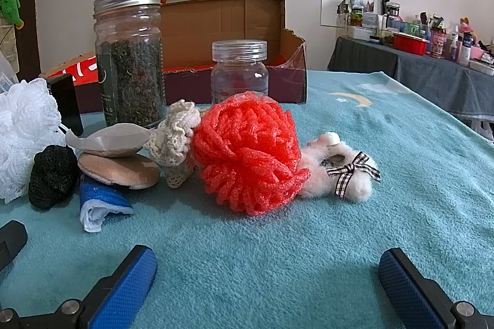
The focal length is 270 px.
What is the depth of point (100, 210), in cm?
12.1
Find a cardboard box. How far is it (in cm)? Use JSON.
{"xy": [191, 25], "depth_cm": 46.6}
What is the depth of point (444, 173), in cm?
17.4
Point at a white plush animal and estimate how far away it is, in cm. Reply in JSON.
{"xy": [325, 148], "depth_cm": 17.8}
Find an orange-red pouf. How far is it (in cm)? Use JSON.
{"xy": [245, 142], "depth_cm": 12.4}
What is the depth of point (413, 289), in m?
0.075
